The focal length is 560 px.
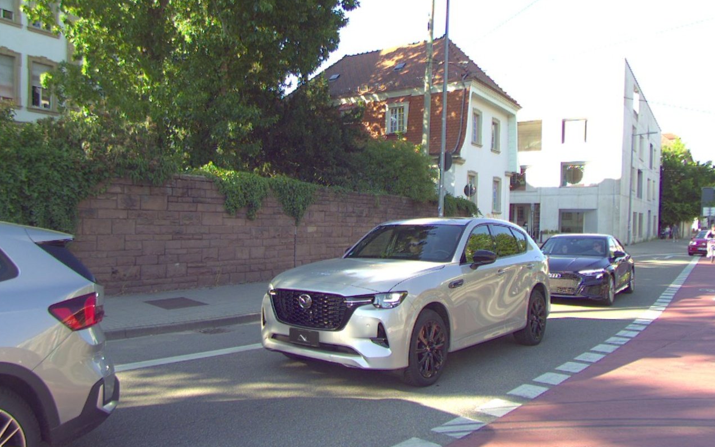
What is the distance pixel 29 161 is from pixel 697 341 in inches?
414

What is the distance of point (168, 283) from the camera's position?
11.2 m

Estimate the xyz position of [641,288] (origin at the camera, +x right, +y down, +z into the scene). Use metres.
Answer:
(6.71, 1.51, 14.37)

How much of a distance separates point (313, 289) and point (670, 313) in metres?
7.87

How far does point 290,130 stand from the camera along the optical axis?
19.7 metres

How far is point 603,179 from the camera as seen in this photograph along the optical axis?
45080mm

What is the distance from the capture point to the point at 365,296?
524 cm

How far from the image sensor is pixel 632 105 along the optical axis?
153 ft

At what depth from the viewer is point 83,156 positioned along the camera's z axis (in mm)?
9778

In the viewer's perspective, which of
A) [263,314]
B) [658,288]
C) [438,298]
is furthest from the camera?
[658,288]

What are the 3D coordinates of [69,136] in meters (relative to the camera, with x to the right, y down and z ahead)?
(-5.43, -1.58, 9.90)

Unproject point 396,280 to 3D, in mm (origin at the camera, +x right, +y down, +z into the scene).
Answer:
(350, 524, 5346)

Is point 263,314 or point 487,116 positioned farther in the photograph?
point 487,116

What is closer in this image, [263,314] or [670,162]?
[263,314]

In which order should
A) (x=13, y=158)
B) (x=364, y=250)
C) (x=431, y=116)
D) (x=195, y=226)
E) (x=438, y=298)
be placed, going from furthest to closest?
(x=431, y=116) → (x=195, y=226) → (x=13, y=158) → (x=364, y=250) → (x=438, y=298)

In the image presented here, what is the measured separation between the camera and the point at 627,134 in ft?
148

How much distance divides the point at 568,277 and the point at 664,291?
11.8 ft

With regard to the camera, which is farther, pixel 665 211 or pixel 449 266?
pixel 665 211

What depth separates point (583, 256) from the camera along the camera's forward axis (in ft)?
39.6

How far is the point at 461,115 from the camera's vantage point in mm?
26849

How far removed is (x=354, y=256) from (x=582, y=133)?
144 feet

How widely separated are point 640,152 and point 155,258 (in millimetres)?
49854

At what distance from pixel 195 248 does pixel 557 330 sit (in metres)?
7.22
